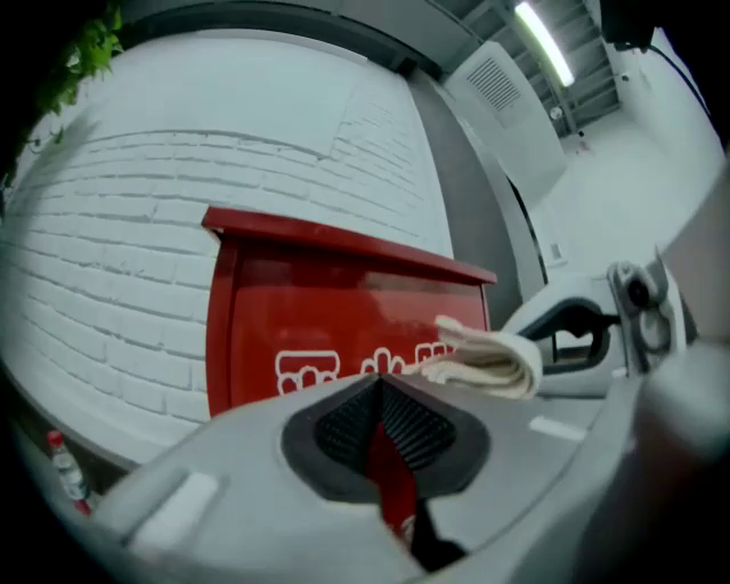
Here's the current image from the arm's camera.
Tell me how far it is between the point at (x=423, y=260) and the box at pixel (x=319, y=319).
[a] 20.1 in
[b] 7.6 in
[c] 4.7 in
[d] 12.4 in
c
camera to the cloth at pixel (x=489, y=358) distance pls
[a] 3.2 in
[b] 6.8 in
a
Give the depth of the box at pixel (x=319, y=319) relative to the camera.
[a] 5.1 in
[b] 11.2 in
a
